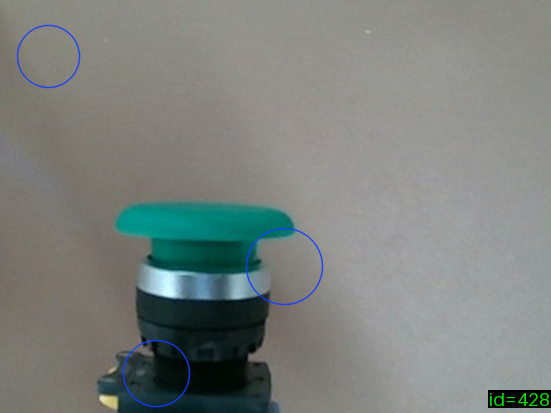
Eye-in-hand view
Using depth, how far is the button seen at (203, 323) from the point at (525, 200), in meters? 0.291
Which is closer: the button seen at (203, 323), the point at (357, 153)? button seen at (203, 323)
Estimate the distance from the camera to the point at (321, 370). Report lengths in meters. 0.371
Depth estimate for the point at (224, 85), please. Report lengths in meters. 0.388
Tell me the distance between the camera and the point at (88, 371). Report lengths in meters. 0.384
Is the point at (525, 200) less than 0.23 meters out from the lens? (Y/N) N.
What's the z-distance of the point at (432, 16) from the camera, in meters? 0.379
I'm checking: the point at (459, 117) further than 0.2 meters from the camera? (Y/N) Y.
